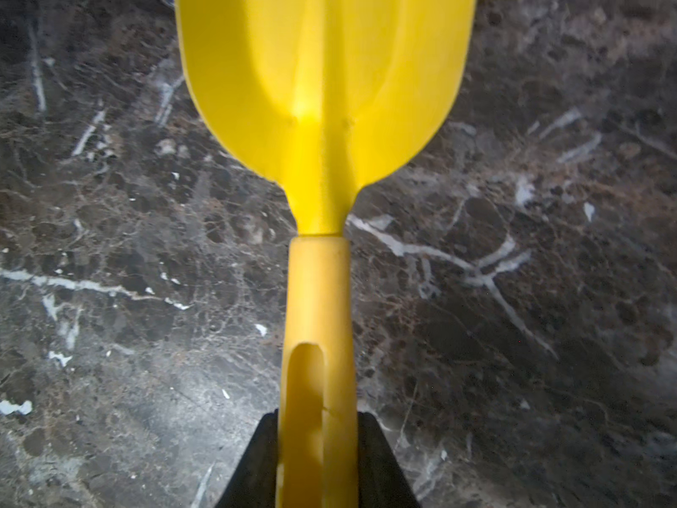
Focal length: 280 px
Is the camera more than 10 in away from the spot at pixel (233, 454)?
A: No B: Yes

A

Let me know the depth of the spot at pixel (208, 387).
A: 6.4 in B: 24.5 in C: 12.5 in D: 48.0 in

A

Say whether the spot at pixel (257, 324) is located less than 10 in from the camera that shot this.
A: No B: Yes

B

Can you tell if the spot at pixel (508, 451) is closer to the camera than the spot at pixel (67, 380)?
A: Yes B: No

A

